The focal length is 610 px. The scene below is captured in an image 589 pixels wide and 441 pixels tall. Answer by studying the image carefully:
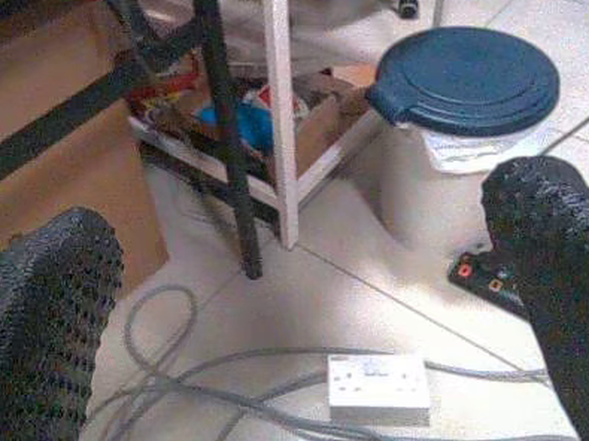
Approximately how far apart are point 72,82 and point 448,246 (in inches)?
24.68

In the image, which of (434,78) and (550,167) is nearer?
(550,167)

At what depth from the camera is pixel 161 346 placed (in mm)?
931

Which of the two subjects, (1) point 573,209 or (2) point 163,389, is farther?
(2) point 163,389

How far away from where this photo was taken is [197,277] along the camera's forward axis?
101.1 centimetres

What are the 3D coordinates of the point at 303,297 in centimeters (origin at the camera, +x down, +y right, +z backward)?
(12.2, 1.4, -97.9)

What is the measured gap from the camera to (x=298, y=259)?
1027 millimetres

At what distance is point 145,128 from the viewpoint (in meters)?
1.093

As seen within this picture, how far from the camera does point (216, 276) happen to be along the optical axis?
39.74 inches

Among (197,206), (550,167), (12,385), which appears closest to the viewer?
(12,385)

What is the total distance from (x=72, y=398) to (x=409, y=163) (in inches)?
33.43

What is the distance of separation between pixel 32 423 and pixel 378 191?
1.074 m

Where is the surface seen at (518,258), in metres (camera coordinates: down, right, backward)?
(0.005, 0.033, -0.091)

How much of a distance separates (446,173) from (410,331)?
0.809 ft

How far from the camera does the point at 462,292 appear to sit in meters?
0.977

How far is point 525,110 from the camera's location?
0.798m

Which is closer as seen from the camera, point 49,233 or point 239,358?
point 49,233

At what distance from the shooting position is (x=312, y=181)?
1.009m

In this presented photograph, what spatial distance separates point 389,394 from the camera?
0.837m

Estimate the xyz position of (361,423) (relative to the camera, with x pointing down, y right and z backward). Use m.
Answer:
(0.276, 0.090, -0.848)

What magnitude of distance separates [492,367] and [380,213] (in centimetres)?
31.7

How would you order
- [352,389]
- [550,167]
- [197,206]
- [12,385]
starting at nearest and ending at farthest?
[12,385], [550,167], [352,389], [197,206]

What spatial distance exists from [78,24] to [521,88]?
57.6cm
